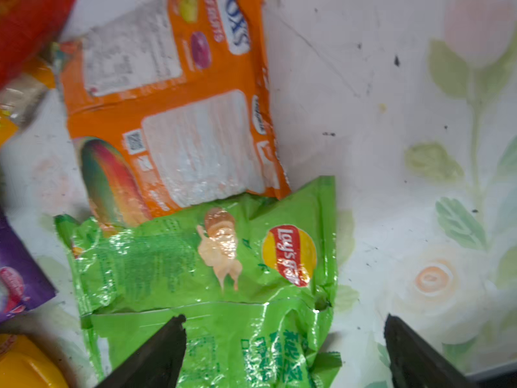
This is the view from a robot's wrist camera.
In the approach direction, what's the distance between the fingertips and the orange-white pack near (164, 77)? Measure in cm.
roughly 8 cm

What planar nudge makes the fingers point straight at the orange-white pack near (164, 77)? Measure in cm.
left: 7 cm, up: 9 cm

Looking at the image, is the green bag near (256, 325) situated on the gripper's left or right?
left

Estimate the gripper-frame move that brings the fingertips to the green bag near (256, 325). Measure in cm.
left: 2 cm, down: 6 cm, forward: 4 cm

